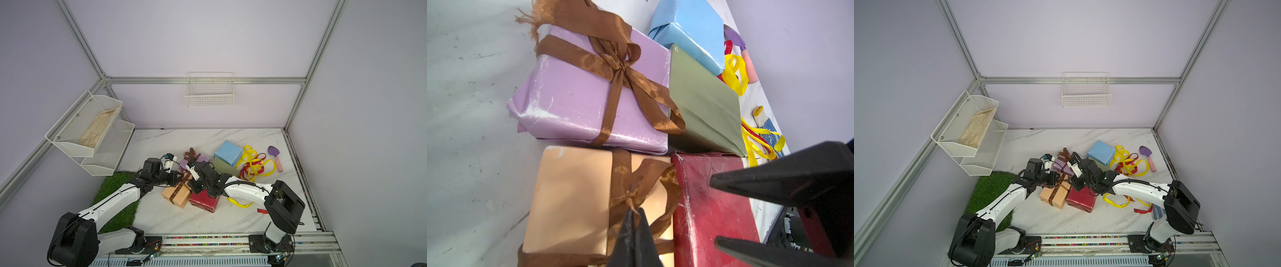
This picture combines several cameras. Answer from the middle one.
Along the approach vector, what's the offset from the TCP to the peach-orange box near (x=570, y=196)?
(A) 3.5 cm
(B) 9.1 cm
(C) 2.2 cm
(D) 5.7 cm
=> (C)
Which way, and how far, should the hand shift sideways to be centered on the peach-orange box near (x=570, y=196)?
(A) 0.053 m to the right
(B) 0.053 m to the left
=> (B)
